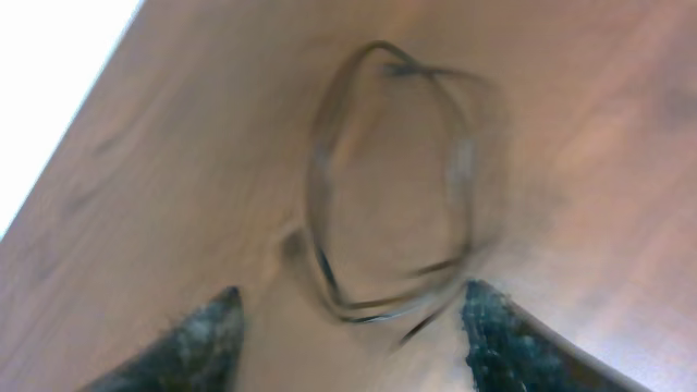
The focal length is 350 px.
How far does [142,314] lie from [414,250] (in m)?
0.301

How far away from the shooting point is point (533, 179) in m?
0.286

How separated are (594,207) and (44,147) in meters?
0.602

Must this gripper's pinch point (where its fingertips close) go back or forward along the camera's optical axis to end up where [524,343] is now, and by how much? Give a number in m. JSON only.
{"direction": "back", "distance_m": 0.025}

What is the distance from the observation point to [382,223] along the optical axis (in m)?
0.317

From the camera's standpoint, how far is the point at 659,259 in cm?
25.4

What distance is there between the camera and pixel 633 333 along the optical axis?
25.2 cm

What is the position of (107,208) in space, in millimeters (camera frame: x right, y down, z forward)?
(-283, 17, 416)

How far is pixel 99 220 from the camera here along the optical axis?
41.7cm

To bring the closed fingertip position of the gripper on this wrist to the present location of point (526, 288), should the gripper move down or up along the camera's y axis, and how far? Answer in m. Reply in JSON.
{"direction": "down", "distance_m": 0.039}

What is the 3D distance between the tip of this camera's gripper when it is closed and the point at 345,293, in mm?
230

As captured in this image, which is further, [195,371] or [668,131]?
[668,131]

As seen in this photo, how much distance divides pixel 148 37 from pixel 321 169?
29.5cm

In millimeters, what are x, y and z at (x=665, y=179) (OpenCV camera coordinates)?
(238, -11, 260)

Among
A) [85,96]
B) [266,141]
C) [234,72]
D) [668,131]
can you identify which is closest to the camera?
[668,131]

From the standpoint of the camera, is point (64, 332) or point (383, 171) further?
point (64, 332)

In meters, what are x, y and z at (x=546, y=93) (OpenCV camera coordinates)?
(0.167, -0.084, 0.292)

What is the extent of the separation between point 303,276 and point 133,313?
8.14 inches

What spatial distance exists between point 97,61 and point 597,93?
54.7 centimetres

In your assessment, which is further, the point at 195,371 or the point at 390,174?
the point at 390,174

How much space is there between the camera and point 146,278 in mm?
386

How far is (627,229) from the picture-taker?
26.2 cm

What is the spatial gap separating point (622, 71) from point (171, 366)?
0.355 m

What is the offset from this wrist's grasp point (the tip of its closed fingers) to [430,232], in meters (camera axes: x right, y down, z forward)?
(0.074, -0.002, 0.209)

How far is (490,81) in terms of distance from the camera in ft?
1.006

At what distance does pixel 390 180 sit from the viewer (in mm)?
321

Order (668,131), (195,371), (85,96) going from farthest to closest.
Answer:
(85,96), (668,131), (195,371)
